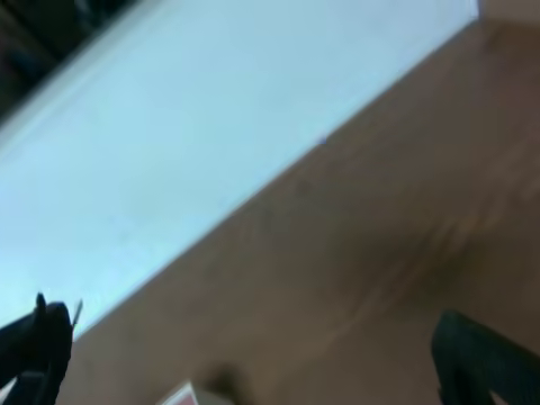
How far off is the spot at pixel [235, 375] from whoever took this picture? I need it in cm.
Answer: Approximately 50.2 cm
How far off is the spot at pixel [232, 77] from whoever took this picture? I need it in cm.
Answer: Approximately 59.1 cm
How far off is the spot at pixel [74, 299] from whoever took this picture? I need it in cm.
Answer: Approximately 71.7 cm
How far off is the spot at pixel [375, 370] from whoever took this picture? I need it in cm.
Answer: Approximately 41.4 cm
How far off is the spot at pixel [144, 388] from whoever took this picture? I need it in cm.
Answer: Approximately 57.2 cm
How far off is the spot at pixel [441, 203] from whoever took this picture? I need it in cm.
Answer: Approximately 50.0 cm
